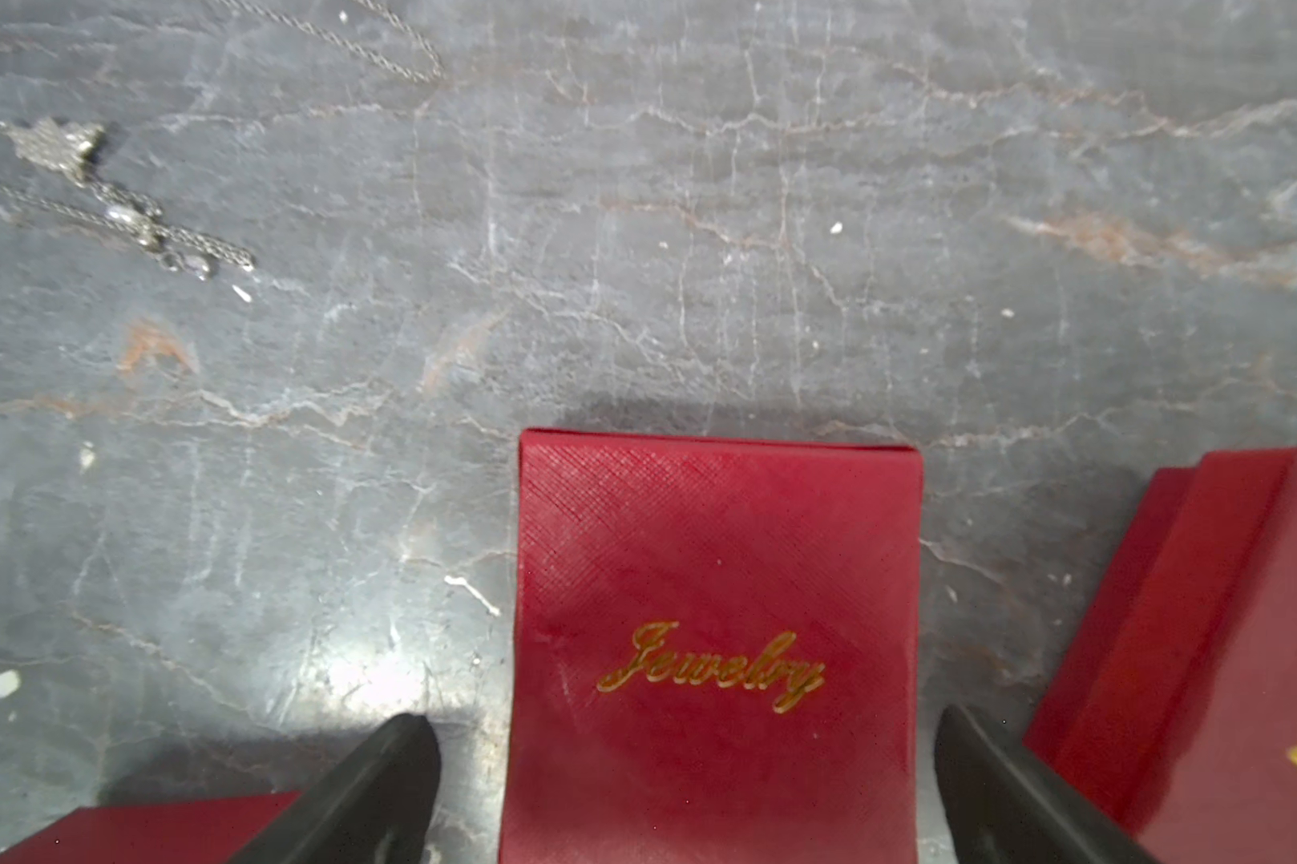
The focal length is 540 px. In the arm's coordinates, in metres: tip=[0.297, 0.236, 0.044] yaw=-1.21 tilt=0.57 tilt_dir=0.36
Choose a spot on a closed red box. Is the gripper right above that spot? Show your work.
Closed red box: at (713, 602)
Going straight down, the gripper lands at: (689, 713)
Offset right in the picture: about 0.004 m
Offset up in the picture: about 0.020 m
Picture right, in the arm's axes = (cos(yaw), sin(yaw)) = (cos(-1.21), sin(-1.21)) = (0.353, -0.936)
Picture up, in the arm's axes = (-sin(yaw), cos(yaw)) = (0.936, 0.353)
Move = offset right * picture right + offset up * picture up = 0.004 * (0.353, -0.936) + 0.020 * (0.936, 0.353) = (0.020, 0.003) m
Goal = tip + move = (0.297, 0.236) + (0.020, 0.003) = (0.317, 0.239) m
Length of the move = sqrt(0.020^2 + 0.003^2) = 0.02022 m
Lined up (within 0.02 m)? 0.02022 >= 0.02, so no
